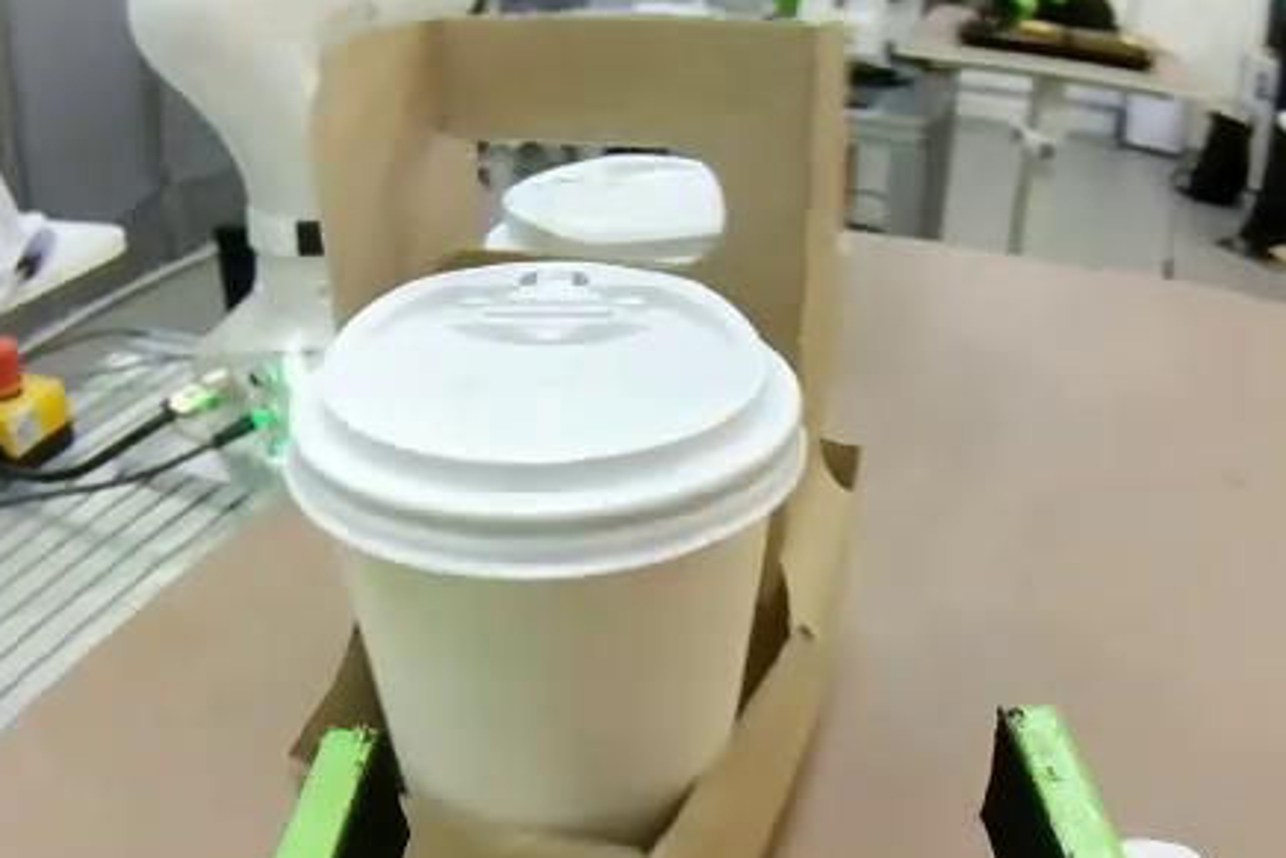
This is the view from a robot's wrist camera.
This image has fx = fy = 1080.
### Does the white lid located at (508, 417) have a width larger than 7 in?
no

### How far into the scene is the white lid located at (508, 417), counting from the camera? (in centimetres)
about 15.8 cm

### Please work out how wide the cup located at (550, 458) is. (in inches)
about 3.3 in

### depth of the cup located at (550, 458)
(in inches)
about 6.0 in

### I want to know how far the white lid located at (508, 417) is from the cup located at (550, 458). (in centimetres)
about 1.1 cm

